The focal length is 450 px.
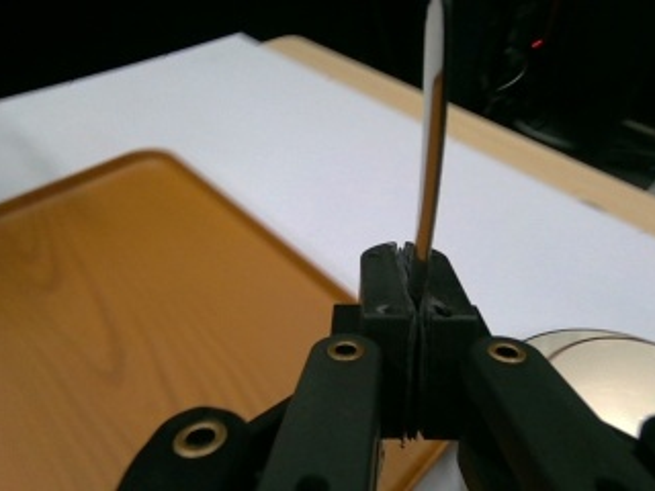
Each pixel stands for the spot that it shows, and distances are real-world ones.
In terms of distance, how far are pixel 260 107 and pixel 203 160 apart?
0.382 feet

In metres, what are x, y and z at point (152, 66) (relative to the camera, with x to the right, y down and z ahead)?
(-0.232, -0.239, 0.606)

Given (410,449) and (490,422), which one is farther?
(410,449)

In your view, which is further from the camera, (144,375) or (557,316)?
(557,316)

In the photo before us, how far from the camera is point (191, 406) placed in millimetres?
265

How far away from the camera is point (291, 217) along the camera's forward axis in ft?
1.273

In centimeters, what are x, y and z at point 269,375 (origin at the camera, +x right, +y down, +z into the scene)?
(-3.5, 8.0, 27.7)

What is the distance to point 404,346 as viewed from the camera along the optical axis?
0.077 meters

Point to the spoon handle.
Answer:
(430,131)

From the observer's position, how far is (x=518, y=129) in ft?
5.610

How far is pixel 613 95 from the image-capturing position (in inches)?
51.68

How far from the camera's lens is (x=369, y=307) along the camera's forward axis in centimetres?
7.9

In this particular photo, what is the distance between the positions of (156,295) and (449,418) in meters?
0.286

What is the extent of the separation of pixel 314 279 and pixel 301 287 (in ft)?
0.036

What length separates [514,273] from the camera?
1.113ft

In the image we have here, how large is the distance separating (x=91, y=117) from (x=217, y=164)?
18.1 cm

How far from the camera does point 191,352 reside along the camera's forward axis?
290 mm
